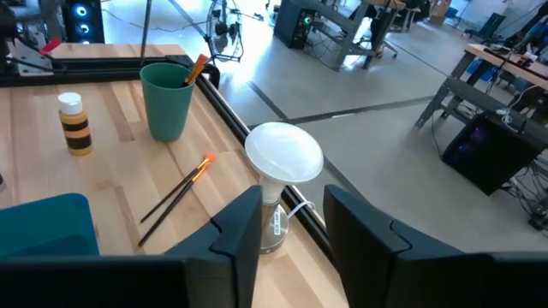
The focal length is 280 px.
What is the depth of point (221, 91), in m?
2.360
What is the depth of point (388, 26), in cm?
333.9
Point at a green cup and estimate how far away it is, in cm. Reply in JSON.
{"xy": [167, 102], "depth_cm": 45.5}
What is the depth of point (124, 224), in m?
0.378
